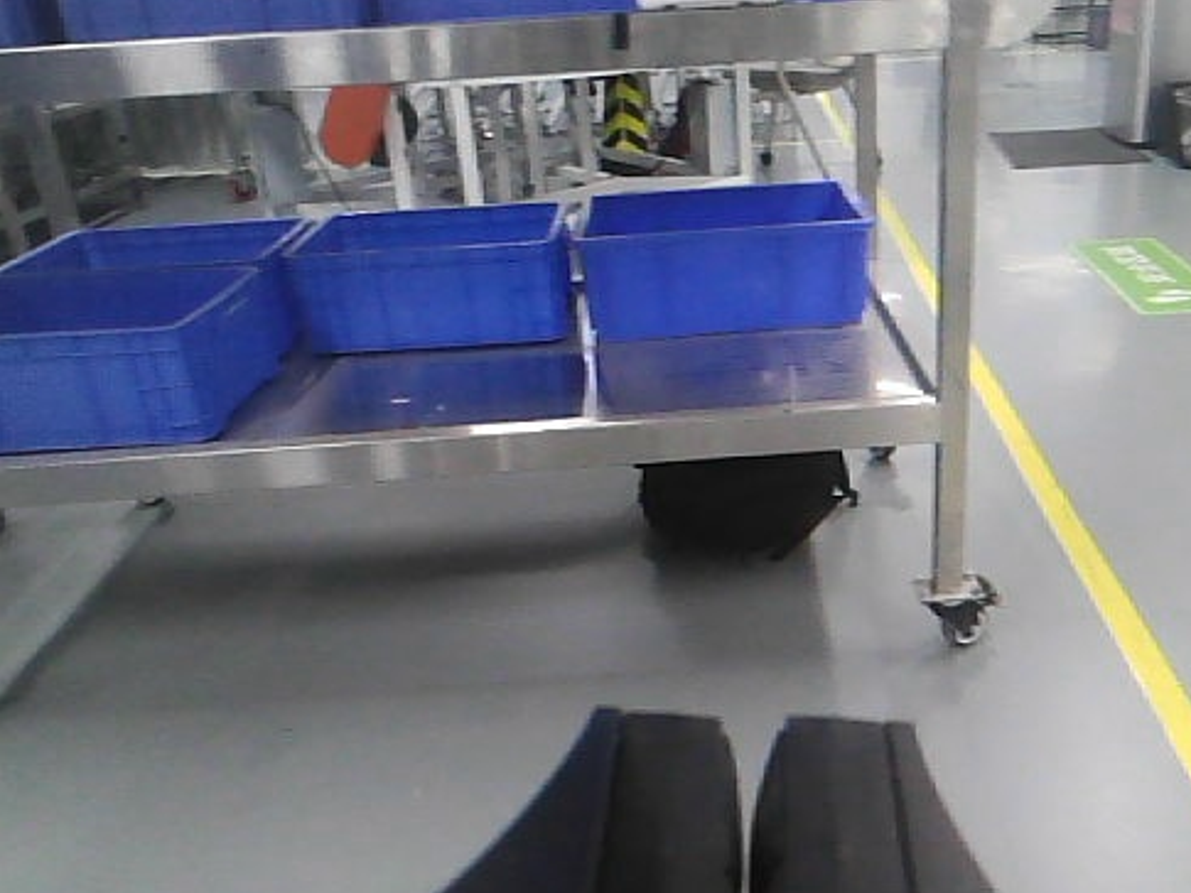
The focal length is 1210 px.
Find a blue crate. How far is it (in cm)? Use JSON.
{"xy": [730, 256], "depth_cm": 185.3}
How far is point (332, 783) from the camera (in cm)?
153.5
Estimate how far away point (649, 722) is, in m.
0.117
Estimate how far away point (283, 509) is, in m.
2.259
